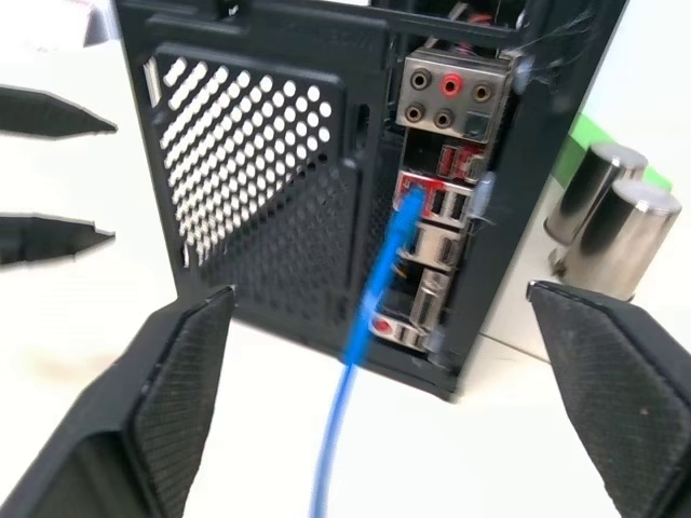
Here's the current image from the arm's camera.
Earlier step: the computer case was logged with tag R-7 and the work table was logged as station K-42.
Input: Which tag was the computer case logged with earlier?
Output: The computer case was logged with tag R-7.
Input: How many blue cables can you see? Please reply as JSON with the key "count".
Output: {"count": 1}
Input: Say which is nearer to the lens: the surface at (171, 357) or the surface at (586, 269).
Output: The surface at (171, 357).
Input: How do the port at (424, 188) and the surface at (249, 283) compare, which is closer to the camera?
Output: The port at (424, 188).
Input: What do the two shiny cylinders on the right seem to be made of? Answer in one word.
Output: Metal
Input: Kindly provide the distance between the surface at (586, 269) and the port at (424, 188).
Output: 0.207m.
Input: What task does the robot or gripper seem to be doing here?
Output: It seems to be plugging a blue cable into, or unplugging it from, a port on the back of a computer.
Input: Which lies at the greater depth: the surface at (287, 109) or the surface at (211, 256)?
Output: The surface at (211, 256).
